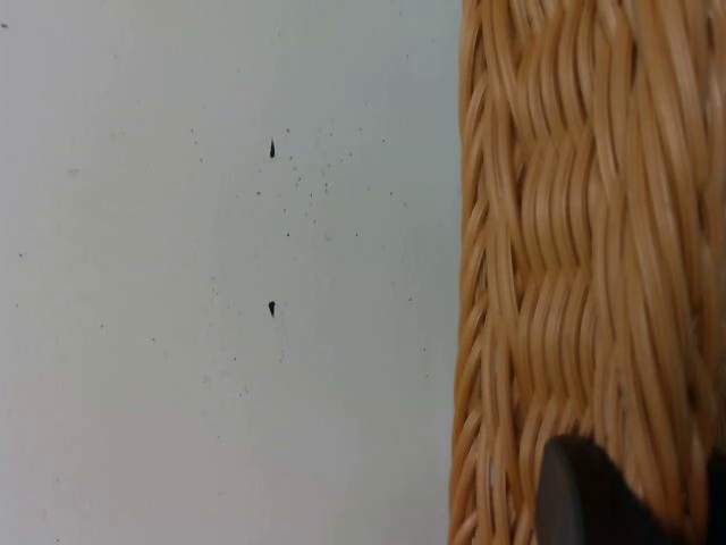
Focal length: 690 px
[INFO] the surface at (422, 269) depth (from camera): 27cm
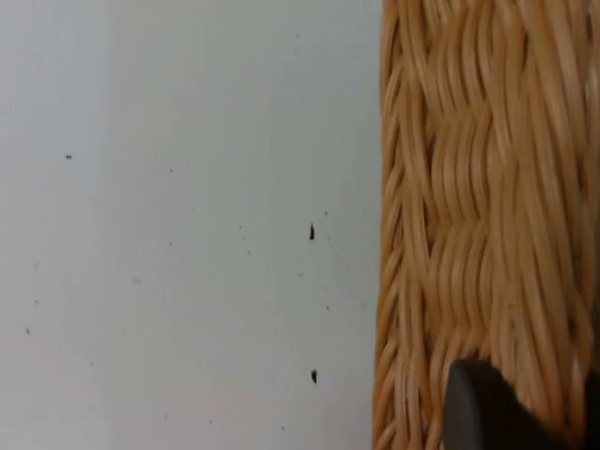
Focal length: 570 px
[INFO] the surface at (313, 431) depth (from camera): 21cm
